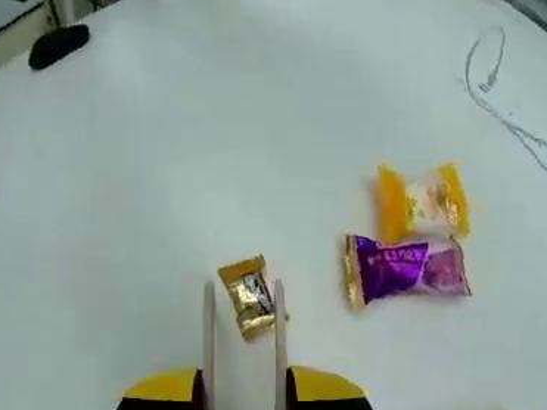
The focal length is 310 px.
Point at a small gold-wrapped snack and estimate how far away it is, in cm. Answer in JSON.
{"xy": [245, 278], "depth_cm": 17.5}
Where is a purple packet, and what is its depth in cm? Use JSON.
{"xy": [409, 267], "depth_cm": 15.8}
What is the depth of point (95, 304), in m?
0.179
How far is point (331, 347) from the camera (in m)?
0.159
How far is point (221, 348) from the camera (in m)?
0.164
